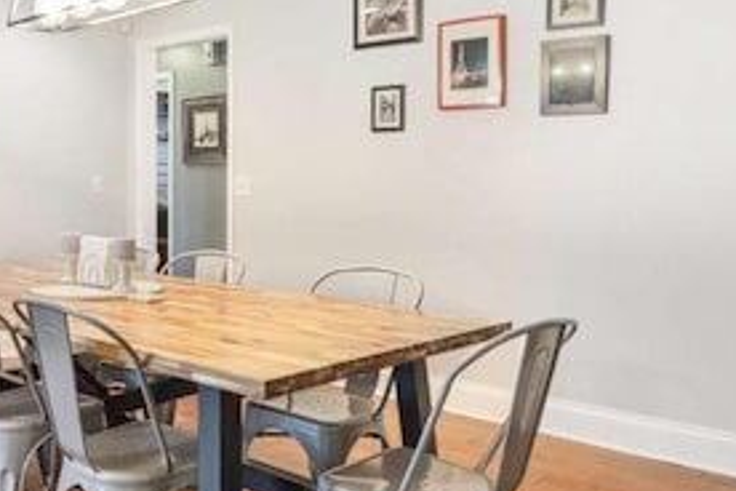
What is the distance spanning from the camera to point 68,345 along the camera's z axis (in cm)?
177

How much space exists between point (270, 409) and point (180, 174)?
167 inches

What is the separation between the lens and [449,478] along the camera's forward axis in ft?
6.64

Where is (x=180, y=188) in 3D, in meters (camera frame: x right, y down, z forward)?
(-1.55, -0.47, 6.44)

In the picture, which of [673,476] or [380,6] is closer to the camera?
[673,476]

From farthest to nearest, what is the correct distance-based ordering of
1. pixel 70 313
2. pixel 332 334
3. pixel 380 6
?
pixel 380 6 > pixel 332 334 > pixel 70 313

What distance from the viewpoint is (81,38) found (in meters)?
5.14

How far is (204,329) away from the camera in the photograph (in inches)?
85.2

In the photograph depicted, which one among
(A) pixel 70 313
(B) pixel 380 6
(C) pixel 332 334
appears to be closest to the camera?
(A) pixel 70 313

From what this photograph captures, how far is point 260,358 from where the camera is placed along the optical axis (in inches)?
71.1

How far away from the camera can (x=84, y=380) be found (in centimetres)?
255

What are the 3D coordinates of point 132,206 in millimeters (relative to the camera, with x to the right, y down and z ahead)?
(-1695, -276, 5560)

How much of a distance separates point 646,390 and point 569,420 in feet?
1.17

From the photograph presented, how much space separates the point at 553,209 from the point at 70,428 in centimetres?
257

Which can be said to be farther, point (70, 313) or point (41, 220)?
point (41, 220)

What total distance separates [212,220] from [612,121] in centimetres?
350

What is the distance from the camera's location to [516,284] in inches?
157

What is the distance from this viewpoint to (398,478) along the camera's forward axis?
1.97 m

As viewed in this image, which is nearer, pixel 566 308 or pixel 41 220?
pixel 566 308

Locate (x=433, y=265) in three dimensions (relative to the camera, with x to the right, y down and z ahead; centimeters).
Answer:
(29, 9, 422)

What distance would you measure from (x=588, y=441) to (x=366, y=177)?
5.35 ft

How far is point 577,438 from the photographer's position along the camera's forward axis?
3882mm

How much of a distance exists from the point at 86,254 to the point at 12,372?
1.72 ft
